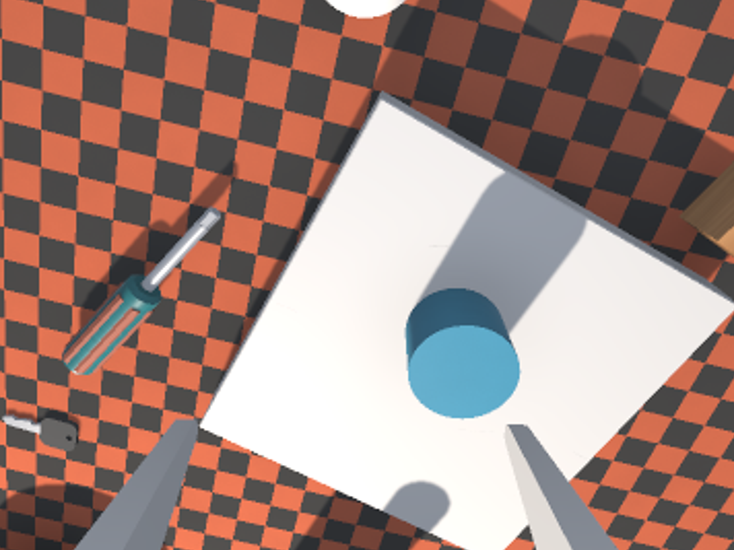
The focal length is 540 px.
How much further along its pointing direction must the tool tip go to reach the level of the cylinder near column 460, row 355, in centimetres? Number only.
10
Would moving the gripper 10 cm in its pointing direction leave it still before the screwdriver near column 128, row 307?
Yes.
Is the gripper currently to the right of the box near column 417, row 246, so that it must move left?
No.
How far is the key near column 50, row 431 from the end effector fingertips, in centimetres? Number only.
31
